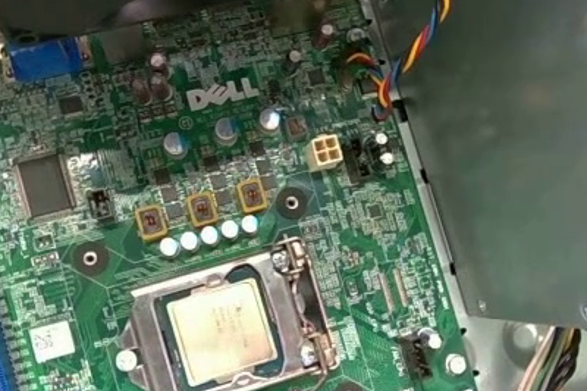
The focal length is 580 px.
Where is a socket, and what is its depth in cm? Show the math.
Location: (225, 331)
Edges: (137, 355), (322, 301)
Apparent size = sqrt((322 - 137)^2 + (355 - 301)^2) = 193 px
Actual size: about 6.9 cm
Distance = focal length * actual size / apparent size = 580 * 6.9 / 193 = 20.7 cm
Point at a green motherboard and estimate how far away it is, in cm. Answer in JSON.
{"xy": [40, 297], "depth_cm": 20.1}
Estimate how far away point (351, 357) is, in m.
0.217
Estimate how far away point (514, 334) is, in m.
0.238
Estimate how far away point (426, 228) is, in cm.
22.7
